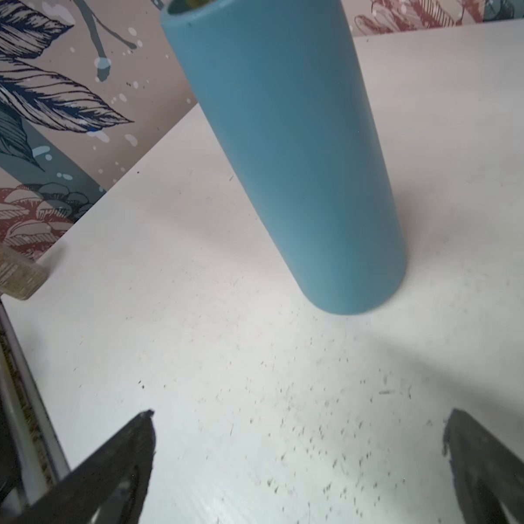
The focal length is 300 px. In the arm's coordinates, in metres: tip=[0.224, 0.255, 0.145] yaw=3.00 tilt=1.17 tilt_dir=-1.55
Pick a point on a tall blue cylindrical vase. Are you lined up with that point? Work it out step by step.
Tall blue cylindrical vase: pixel (267, 55)
Going straight down, the gripper lands at: (372, 467)
Offset right in the image ≈ 0.011 m, ignoring height (the point only appears left of the landing spot because of the viewpoint)
Offset up in the image ≈ 0.104 m
Image right, in the arm's axes = (cos(yaw), sin(yaw)) = (cos(3.00), sin(3.00)) = (-0.990, 0.141)
Image up, in the arm's axes = (-sin(yaw), cos(yaw)) = (-0.141, -0.990)
Move = offset right × image right + offset up × image up = 0.011 × (-0.990, 0.141) + 0.104 × (-0.141, -0.990) = (-0.026, -0.101) m
Goal = tip + move = (0.224, 0.255) + (-0.026, -0.101) = (0.198, 0.154) m
Length of the move = √((-0.026)² + (-0.101)²) = 0.104 m
Lined up (within 0.02 m)? 0.104 ≥ 0.02, so no
